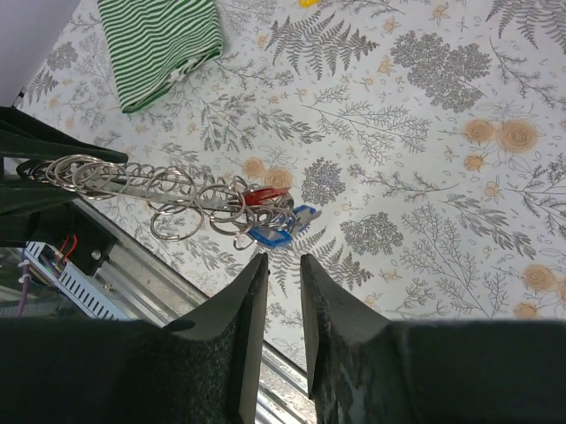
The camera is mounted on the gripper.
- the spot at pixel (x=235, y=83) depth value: 0.500 metres
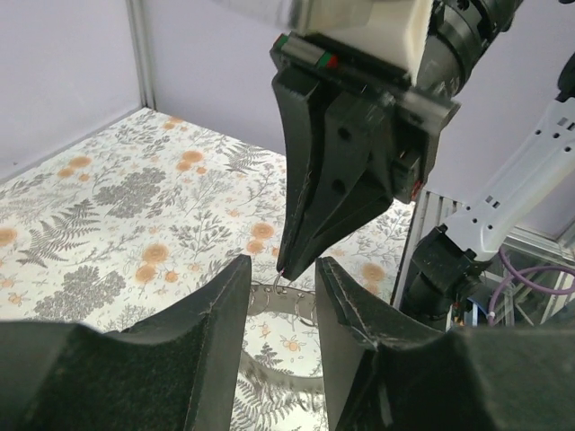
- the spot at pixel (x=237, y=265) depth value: 0.129 metres
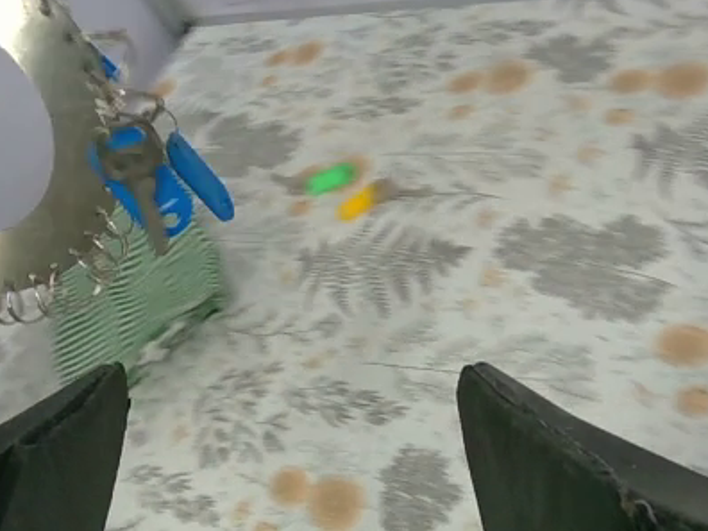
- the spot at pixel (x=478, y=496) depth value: 0.139 metres
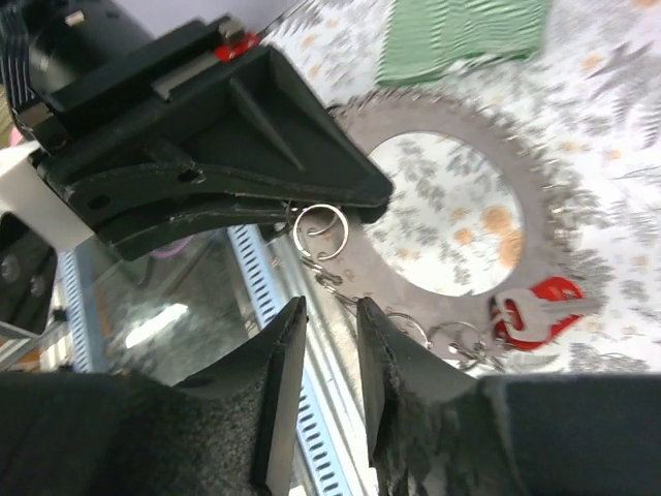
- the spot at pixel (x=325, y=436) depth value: 0.458 metres
